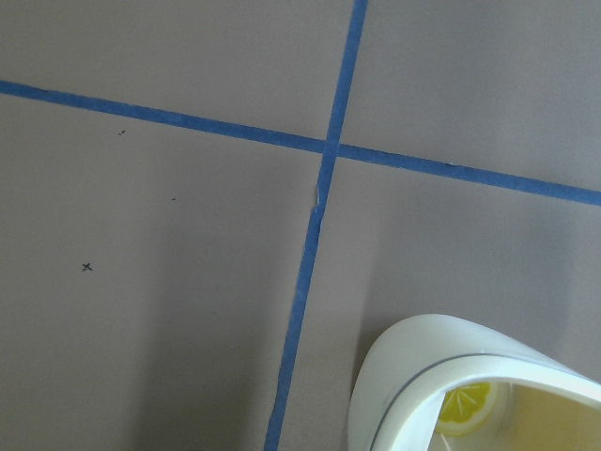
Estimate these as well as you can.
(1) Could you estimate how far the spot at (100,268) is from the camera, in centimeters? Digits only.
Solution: 33.6
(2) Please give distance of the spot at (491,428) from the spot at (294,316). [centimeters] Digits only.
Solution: 16.7
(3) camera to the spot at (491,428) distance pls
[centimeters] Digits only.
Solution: 31.9
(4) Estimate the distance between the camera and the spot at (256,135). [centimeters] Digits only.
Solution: 32.8
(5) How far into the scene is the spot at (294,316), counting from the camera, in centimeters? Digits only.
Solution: 32.8
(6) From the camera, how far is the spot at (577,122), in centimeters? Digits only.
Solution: 31.6
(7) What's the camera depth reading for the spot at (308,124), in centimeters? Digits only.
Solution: 32.6
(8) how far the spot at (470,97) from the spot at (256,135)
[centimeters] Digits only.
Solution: 16.0
